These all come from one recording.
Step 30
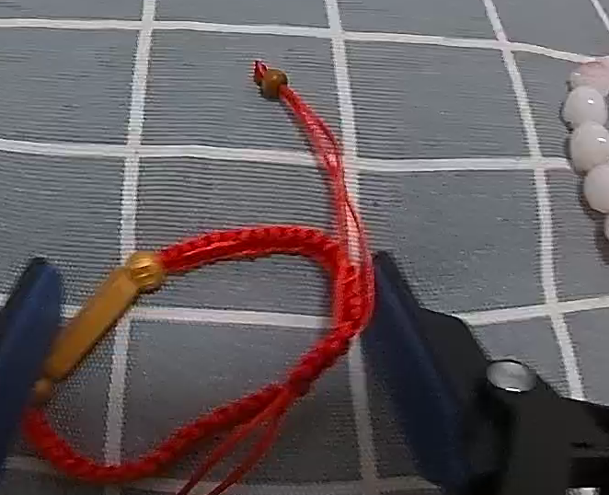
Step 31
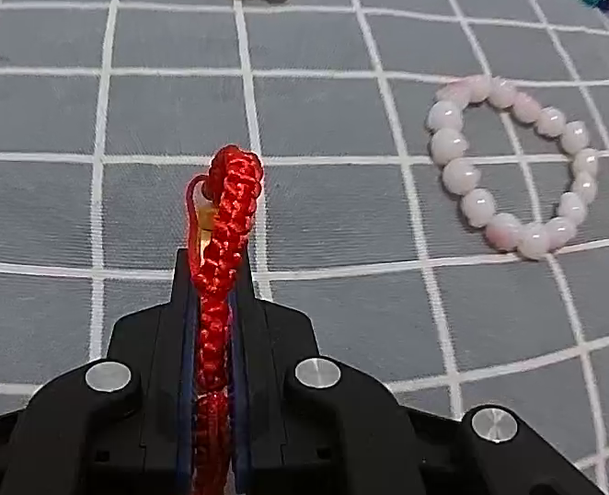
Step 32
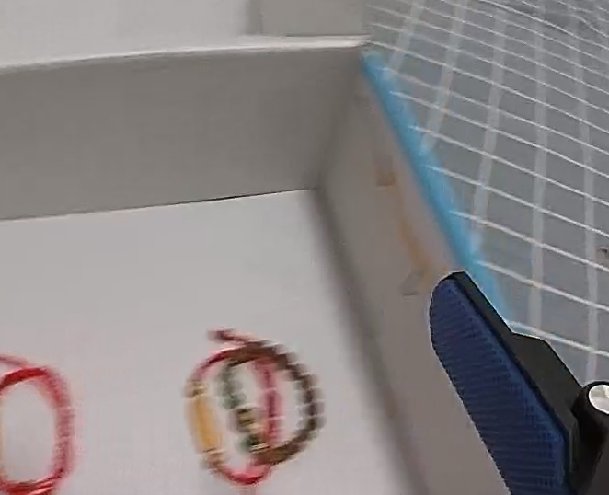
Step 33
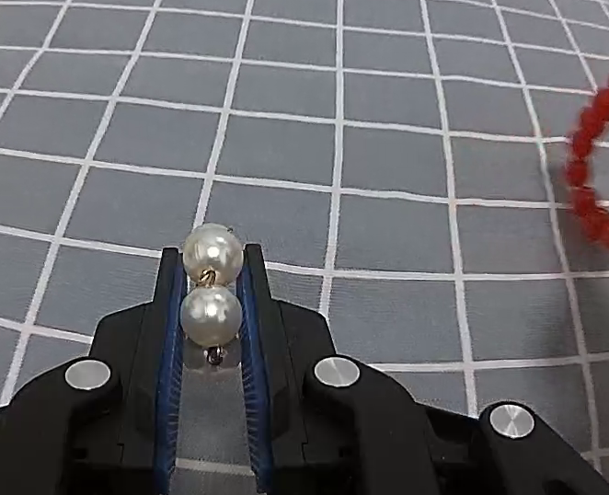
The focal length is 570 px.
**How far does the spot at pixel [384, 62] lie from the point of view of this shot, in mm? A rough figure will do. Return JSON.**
{"value_mm": 272}

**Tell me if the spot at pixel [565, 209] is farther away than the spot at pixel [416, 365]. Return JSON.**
{"value": true}

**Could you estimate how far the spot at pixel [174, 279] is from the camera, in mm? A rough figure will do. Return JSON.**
{"value_mm": 109}

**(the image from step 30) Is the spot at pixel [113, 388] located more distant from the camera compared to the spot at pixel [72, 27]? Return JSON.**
{"value": false}

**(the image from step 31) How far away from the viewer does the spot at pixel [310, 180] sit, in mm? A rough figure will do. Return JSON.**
{"value_mm": 178}

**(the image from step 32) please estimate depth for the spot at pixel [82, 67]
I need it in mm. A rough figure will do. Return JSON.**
{"value_mm": 239}

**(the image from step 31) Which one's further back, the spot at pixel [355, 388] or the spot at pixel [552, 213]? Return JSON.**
{"value": "spot at pixel [552, 213]"}

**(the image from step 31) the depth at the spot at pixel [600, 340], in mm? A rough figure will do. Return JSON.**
{"value_mm": 174}

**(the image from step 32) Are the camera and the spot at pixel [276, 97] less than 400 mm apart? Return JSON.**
{"value": true}

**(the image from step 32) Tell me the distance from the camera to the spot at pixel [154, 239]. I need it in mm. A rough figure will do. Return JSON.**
{"value_mm": 332}

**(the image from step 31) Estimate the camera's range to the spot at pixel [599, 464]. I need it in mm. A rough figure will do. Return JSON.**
{"value_mm": 155}

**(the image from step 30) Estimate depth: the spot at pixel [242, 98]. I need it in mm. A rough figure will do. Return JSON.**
{"value_mm": 129}

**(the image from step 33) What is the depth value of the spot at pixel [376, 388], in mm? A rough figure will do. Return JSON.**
{"value_mm": 79}

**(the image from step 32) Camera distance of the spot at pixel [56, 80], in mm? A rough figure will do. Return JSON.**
{"value_mm": 240}

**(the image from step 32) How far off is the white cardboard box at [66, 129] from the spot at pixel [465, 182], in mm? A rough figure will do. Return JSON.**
{"value_mm": 286}

